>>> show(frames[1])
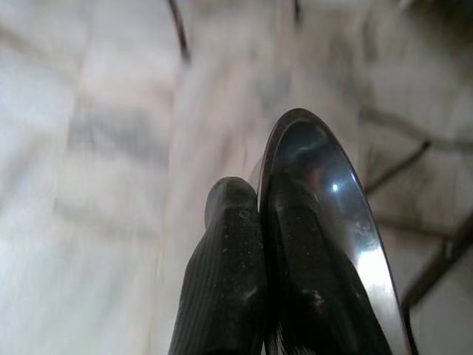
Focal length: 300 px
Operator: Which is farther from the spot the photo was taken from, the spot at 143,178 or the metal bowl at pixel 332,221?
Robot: The spot at 143,178
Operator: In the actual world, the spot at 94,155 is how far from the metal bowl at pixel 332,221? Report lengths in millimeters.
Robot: ~680 millimetres
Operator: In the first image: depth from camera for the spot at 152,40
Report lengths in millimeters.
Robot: ~877 millimetres
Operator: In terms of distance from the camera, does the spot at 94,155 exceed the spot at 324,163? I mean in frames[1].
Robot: Yes
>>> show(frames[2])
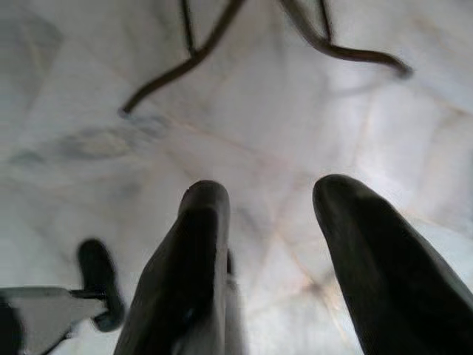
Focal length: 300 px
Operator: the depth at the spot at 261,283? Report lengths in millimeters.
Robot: ~623 millimetres
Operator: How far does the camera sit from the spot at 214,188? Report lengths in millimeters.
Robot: ~91 millimetres
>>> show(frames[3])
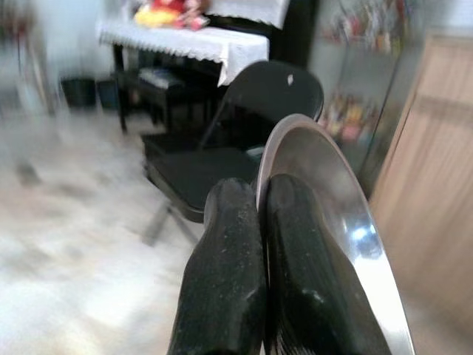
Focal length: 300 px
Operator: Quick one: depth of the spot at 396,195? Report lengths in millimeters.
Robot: ~1006 millimetres
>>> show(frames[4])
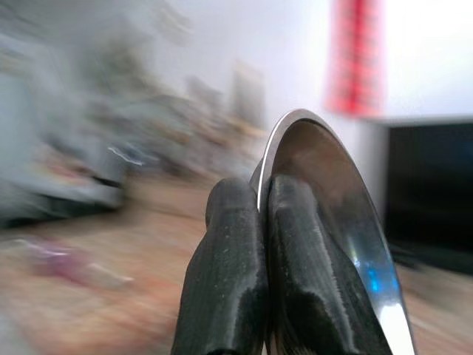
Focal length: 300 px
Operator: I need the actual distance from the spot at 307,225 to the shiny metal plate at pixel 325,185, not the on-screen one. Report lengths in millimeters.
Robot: ~138 millimetres
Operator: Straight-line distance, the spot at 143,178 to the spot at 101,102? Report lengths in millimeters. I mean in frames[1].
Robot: ~239 millimetres
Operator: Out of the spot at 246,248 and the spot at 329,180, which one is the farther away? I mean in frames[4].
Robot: The spot at 329,180
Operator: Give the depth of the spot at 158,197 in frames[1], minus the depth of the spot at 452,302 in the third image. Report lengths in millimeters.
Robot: -244 millimetres
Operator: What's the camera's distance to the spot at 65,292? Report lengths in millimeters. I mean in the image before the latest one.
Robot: ~1010 millimetres
